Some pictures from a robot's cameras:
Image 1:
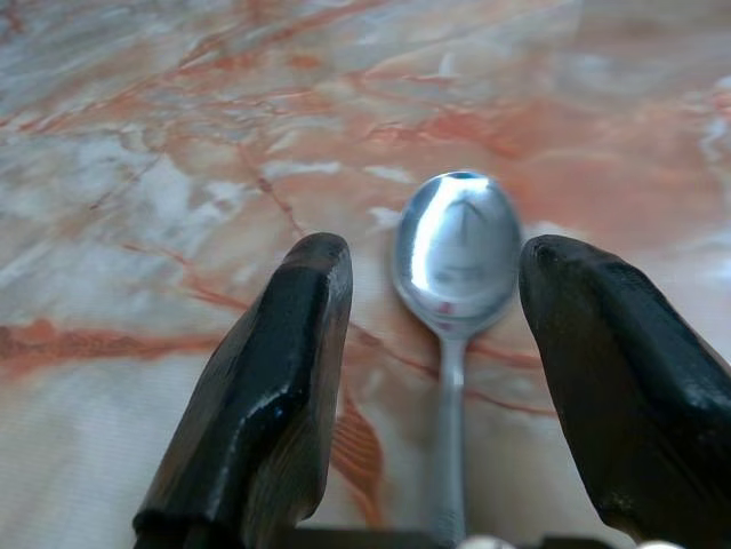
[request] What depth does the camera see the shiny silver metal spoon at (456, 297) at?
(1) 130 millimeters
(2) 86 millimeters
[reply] 1
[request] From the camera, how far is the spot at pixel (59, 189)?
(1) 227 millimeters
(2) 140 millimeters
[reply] 1
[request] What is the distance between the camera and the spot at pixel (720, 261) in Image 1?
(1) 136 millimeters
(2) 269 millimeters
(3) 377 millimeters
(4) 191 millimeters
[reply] 1
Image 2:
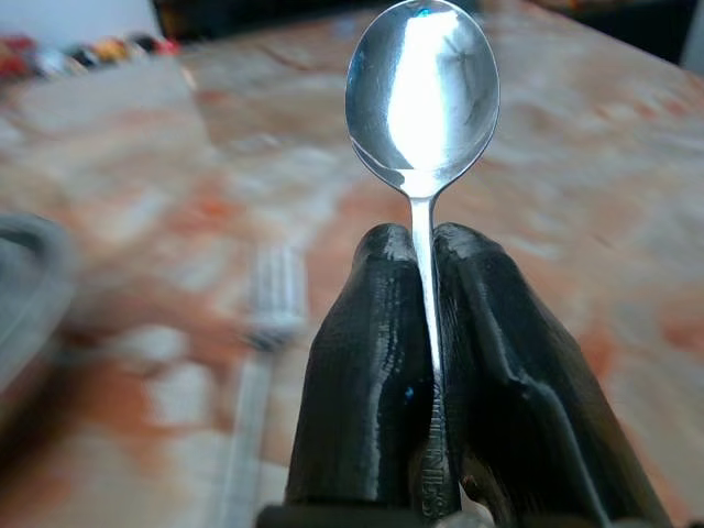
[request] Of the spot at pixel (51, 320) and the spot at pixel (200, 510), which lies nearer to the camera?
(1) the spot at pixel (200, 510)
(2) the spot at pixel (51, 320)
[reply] 1
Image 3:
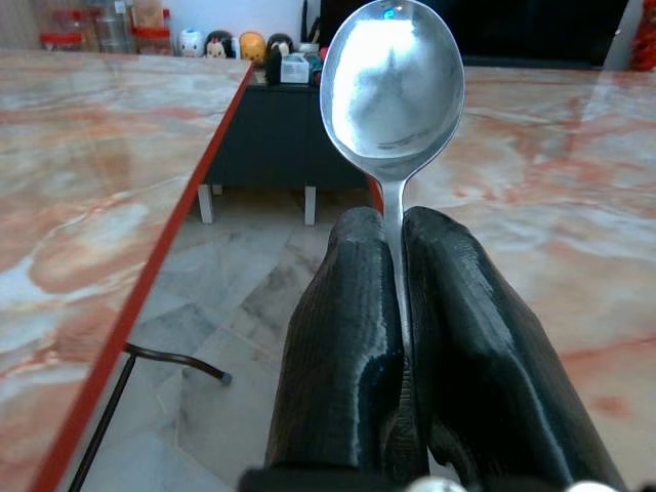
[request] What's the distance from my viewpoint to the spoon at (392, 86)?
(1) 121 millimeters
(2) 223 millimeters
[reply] 1
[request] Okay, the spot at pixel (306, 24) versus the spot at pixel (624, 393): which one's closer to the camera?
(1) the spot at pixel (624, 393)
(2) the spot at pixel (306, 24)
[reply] 1
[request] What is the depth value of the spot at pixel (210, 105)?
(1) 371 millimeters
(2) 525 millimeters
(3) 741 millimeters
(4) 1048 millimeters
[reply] 2
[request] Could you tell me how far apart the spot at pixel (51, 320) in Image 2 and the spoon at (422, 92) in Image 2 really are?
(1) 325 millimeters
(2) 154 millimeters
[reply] 2
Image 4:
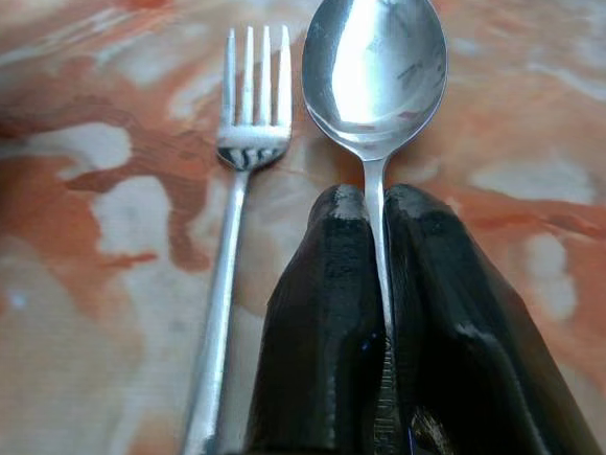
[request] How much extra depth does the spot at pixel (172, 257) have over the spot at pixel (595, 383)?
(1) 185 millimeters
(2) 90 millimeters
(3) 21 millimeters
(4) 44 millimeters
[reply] 3
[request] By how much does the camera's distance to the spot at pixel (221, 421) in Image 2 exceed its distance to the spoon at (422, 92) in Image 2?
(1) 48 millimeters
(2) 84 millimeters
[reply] 1
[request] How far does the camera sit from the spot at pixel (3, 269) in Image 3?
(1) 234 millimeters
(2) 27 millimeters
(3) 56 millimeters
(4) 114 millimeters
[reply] 1
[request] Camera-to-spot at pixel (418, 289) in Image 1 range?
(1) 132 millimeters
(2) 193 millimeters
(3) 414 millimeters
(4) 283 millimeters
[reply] 1
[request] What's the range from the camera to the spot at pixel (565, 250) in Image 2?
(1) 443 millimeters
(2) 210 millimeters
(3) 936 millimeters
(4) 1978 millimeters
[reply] 2
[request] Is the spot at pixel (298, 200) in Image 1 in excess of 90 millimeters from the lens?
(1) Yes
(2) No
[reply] 1
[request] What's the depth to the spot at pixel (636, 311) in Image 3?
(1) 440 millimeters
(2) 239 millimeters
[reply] 2
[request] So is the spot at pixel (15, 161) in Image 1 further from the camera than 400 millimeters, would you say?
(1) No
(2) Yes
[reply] 1
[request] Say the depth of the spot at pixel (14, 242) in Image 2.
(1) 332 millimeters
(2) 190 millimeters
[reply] 2
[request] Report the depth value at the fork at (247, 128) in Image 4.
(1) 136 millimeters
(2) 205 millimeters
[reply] 1
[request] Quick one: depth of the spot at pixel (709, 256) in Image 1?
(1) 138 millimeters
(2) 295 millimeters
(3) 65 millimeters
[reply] 1
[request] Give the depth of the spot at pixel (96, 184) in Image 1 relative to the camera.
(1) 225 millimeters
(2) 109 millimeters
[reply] 1
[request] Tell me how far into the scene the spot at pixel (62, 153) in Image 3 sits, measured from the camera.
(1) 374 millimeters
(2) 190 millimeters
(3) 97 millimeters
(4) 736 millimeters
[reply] 1
